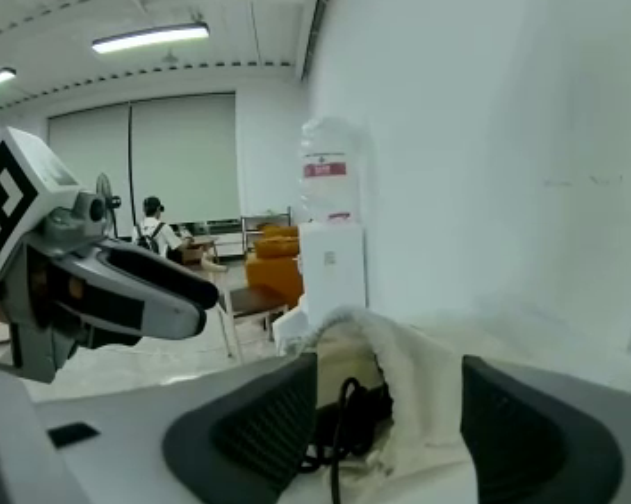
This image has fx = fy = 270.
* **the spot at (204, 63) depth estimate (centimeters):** 360
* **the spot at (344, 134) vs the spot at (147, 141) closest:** spot at (344, 134)
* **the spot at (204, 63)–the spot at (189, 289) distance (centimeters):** 472
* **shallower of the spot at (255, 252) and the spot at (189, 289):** spot at (189, 289)
